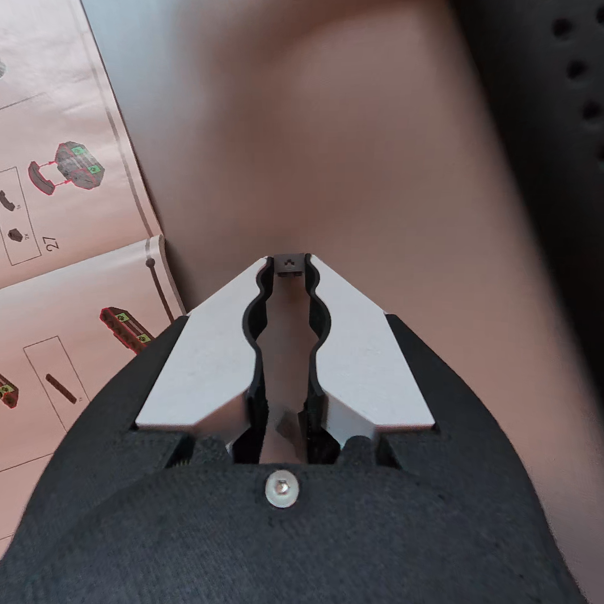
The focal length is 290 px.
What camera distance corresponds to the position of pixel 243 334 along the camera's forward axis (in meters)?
0.088

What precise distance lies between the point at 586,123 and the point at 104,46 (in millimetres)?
257

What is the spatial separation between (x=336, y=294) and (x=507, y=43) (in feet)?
0.527

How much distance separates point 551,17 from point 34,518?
258 mm

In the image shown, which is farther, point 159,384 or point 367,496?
point 159,384

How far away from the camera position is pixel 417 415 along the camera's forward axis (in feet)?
0.223

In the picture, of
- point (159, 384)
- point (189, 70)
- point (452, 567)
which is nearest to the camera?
point (452, 567)

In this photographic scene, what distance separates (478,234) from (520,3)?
11.2 cm

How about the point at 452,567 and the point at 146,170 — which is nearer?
the point at 452,567

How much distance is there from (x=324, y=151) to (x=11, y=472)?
0.246m

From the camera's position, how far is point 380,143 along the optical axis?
0.528 feet

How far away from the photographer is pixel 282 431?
0.541 ft

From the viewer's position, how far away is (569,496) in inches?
6.67

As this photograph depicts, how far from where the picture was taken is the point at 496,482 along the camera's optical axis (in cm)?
5.8

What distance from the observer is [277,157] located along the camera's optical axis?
0.160 metres

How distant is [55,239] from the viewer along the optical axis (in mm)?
155

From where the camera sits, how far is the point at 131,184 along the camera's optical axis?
0.156 metres

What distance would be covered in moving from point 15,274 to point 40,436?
8.9cm

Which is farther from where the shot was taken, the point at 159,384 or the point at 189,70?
the point at 189,70

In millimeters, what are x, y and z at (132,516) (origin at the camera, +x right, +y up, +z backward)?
(-27, -34, -48)

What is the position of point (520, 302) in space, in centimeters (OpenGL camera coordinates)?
(12.0, 0.1, -16.6)

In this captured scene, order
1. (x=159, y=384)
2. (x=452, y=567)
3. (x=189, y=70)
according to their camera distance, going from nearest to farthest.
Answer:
(x=452, y=567) → (x=159, y=384) → (x=189, y=70)

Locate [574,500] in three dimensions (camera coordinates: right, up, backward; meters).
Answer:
(0.146, -0.106, -0.170)
